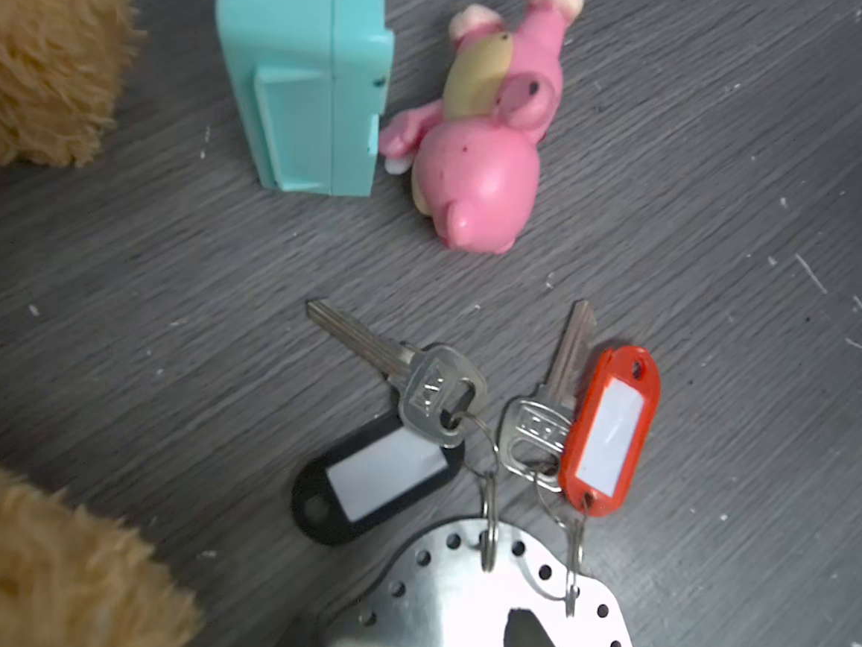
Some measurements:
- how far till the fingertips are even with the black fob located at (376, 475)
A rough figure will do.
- 4 cm.
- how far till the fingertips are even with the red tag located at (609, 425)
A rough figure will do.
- 6 cm.
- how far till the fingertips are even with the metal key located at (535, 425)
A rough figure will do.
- 6 cm.
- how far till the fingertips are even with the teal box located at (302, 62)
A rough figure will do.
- 4 cm.
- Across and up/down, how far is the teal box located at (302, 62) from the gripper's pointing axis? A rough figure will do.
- 2 cm left, 9 cm up.
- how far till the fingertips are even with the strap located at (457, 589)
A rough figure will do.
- 3 cm.
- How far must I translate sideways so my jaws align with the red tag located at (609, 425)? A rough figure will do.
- 6 cm right.
